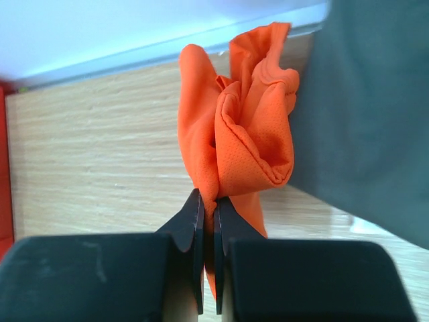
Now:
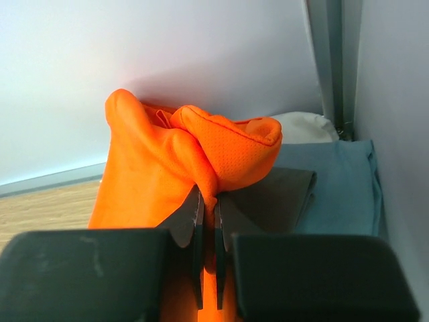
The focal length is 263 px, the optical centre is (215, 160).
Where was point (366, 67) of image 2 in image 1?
out of view
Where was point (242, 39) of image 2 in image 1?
out of view
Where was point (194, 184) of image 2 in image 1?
moved
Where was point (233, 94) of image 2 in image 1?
out of view
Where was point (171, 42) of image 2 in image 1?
out of view
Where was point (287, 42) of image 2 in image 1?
out of view
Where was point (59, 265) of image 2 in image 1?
on the gripper
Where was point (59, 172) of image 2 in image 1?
[150, 45]
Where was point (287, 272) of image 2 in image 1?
on the gripper
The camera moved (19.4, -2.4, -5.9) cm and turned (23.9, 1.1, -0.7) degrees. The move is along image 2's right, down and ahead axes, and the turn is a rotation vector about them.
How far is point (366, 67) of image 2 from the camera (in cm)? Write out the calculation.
In image 1: out of view, so can't triangulate
Depth by eye ≈ 19.5 cm
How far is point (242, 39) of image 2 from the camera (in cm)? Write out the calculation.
In image 1: out of view, so can't triangulate
Depth by eye ≈ 22.1 cm
